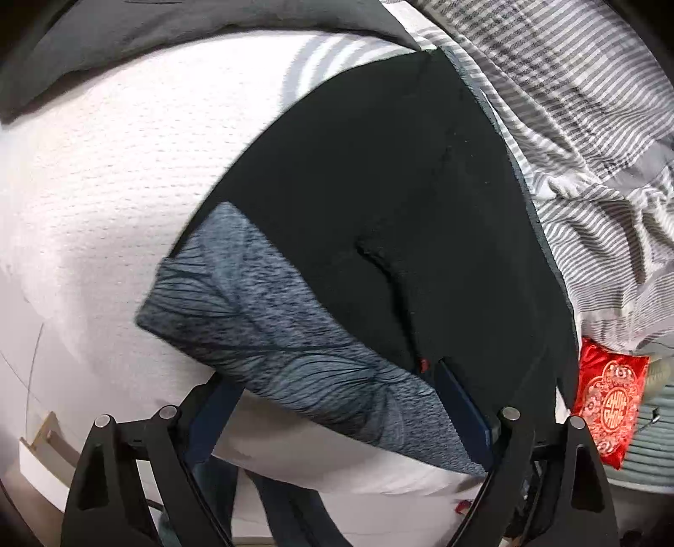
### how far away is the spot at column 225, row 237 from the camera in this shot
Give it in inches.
3.5 in

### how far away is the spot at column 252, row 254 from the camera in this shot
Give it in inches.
3.7 in

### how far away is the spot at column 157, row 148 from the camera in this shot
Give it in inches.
3.1 in

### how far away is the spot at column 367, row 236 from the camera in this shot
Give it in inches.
4.6 in

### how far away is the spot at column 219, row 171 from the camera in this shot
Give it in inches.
3.6 in

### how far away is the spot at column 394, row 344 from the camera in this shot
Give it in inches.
4.9 in

